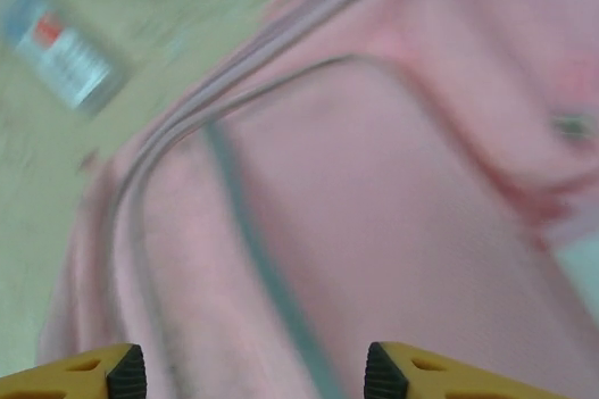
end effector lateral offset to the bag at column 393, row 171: Right 6.2 centimetres
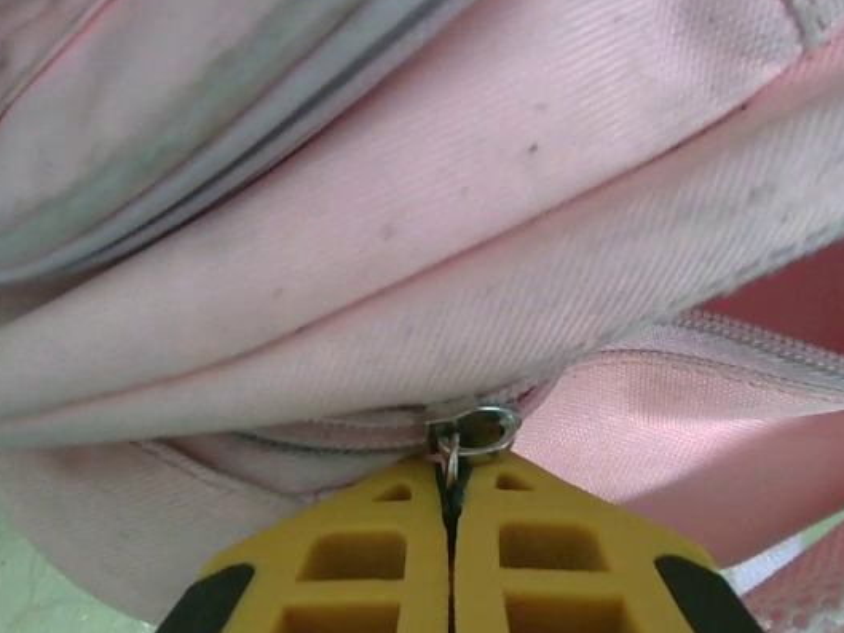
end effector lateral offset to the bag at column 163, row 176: Left 3.8 centimetres
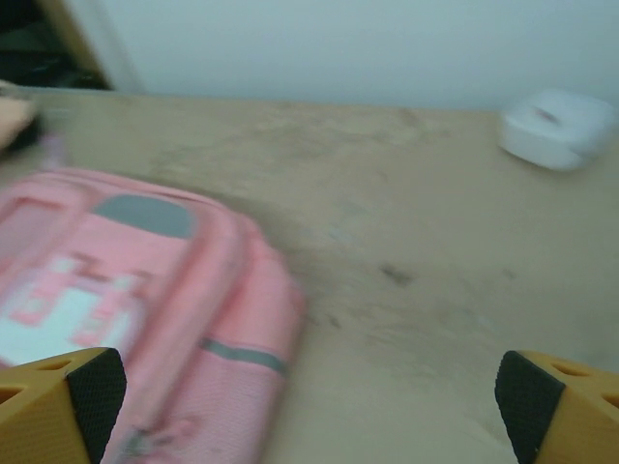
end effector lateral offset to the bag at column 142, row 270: Left 12.4 centimetres
